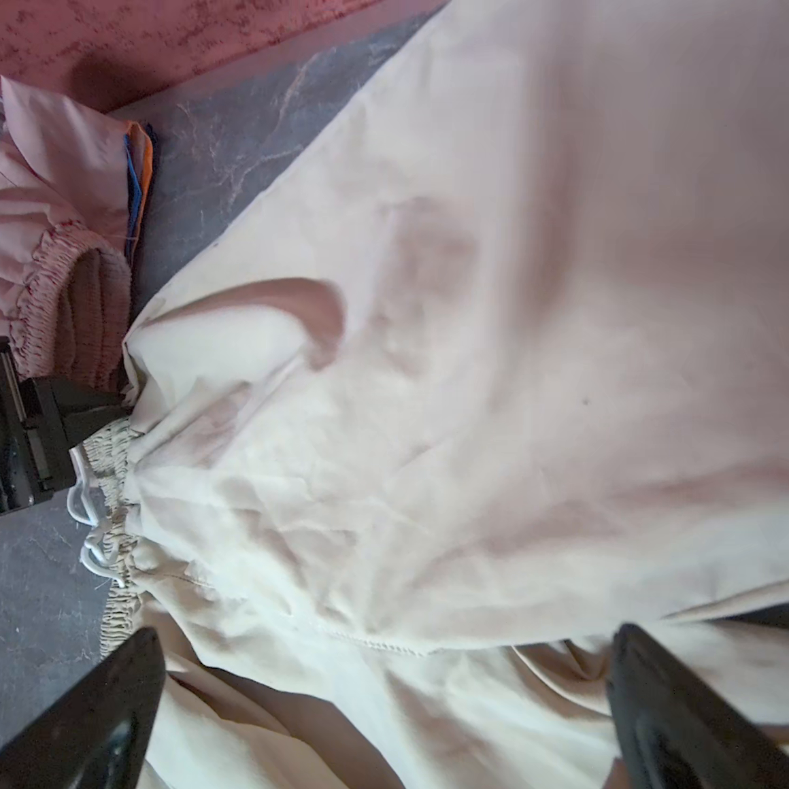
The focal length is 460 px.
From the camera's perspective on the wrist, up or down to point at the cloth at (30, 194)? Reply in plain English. The gripper should go up.
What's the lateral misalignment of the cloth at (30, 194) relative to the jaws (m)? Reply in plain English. Just about 0.279 metres left.
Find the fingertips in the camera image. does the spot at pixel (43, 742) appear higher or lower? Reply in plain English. In the camera image, the spot at pixel (43, 742) appears lower than the fingertips.
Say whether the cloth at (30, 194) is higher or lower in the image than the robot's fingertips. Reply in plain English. In the image, the cloth at (30, 194) appears higher than the robot's fingertips.
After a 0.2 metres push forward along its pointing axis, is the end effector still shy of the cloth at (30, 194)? Yes
